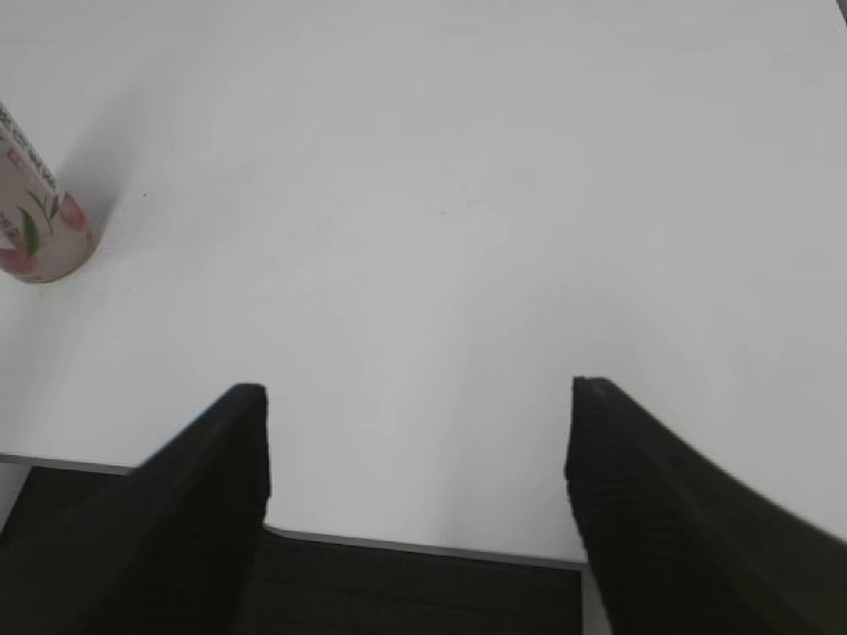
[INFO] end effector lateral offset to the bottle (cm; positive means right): -22.7
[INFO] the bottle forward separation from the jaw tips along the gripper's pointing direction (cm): 29.1
